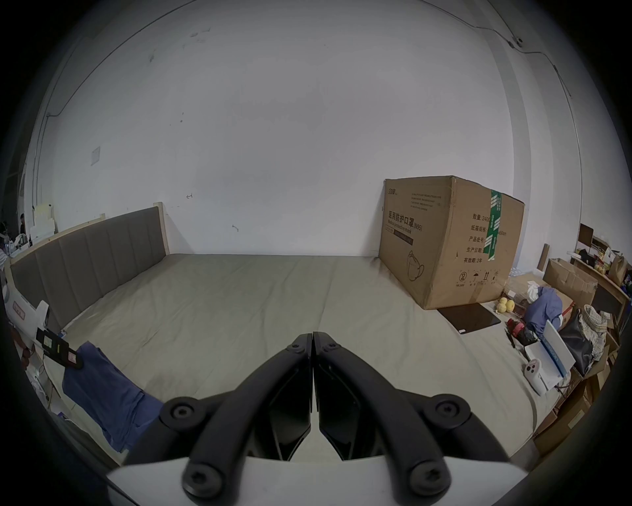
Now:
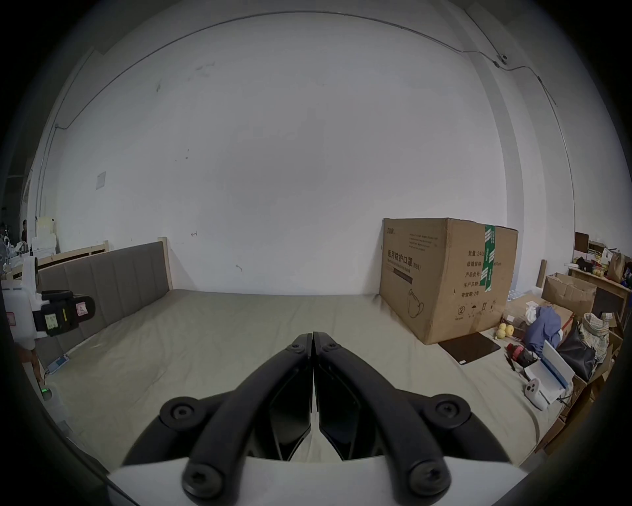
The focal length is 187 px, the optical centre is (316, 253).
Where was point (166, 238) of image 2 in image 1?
[161, 203]
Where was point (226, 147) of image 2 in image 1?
[222, 107]
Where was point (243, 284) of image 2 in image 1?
[240, 245]
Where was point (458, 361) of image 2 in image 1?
[458, 329]
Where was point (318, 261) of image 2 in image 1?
[316, 221]
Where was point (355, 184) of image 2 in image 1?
[356, 143]
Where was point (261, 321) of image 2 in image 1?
[256, 280]
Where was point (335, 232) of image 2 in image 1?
[334, 191]
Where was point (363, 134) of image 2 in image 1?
[366, 93]
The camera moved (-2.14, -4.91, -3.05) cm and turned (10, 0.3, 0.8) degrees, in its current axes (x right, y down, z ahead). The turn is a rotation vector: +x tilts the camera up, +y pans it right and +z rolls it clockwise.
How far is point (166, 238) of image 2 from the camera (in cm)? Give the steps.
In image 1: (161, 203)
Lens distortion: too large to triangulate
Estimated depth ≈ 108.0 cm
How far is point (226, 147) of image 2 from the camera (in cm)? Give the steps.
In image 1: (222, 107)
Lens distortion: too large to triangulate
Estimated depth ≈ 101.1 cm
